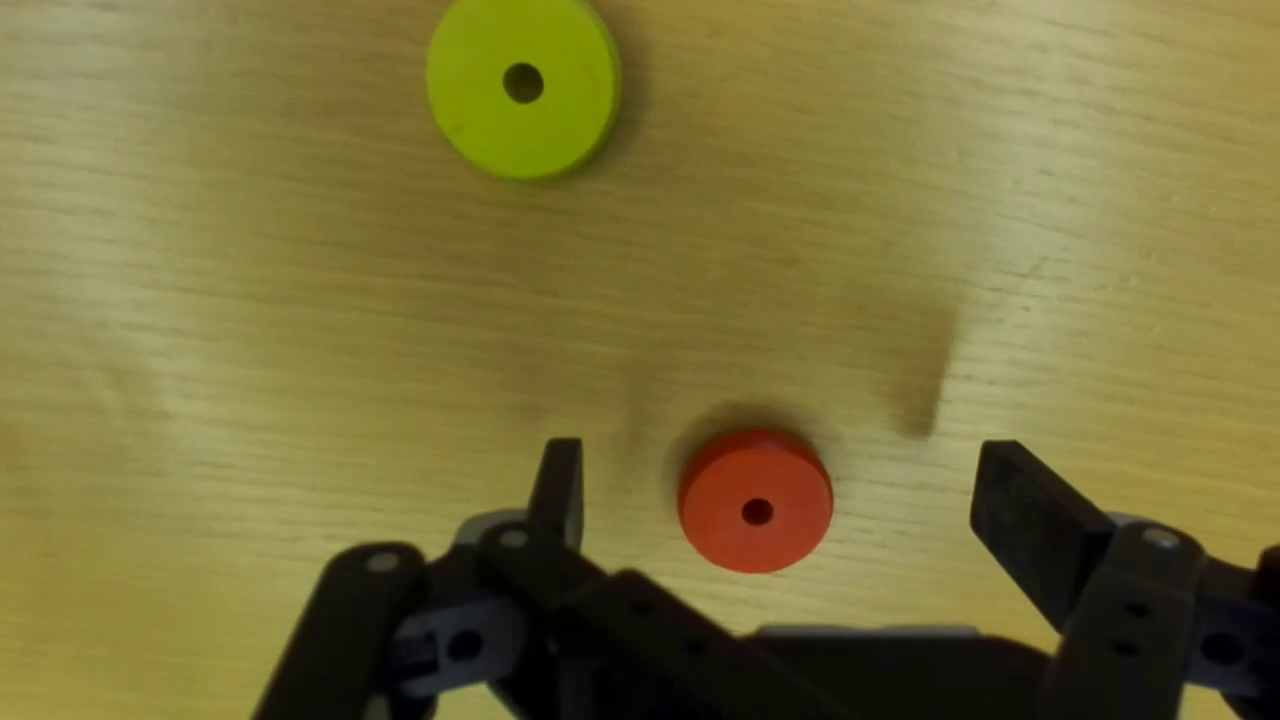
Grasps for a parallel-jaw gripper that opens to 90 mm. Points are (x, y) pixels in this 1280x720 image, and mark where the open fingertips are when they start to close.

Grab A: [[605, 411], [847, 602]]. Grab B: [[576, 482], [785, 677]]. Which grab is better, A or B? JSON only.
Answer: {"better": "A", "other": "misses"}

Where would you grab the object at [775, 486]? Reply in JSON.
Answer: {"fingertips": [[636, 520], [870, 468]]}

